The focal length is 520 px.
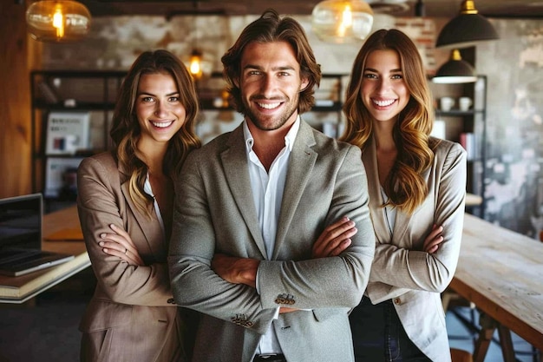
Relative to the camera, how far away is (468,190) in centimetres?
675

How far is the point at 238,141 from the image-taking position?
1.72 metres

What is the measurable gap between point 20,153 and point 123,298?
16.1 feet

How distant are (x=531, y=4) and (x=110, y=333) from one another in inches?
239

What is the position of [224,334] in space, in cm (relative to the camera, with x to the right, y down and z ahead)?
(-14, 46, 158)

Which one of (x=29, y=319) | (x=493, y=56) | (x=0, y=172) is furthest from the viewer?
(x=493, y=56)

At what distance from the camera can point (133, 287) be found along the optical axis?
174 cm

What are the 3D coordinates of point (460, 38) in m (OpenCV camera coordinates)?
(1.18, -0.89, 3.28)

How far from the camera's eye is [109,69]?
6.55 metres

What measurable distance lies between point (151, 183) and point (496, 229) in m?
2.71

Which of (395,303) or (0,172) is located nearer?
(395,303)

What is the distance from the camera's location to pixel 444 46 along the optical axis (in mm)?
3508

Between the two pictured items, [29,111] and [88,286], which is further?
[29,111]

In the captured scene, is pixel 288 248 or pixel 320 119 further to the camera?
pixel 320 119

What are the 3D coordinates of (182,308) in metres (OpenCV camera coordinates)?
(-0.33, 0.47, 1.93)

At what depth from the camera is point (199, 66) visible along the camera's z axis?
5.50 m

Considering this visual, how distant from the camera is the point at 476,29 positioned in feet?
10.6

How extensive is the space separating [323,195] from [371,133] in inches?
24.6

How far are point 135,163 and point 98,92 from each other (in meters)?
5.04

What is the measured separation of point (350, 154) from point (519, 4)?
5.42 meters

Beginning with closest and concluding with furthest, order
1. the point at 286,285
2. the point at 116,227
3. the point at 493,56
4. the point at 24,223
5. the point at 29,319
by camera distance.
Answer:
the point at 286,285 < the point at 116,227 < the point at 24,223 < the point at 29,319 < the point at 493,56

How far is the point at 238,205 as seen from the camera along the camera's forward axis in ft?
5.24

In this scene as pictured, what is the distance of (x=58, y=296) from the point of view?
4906mm
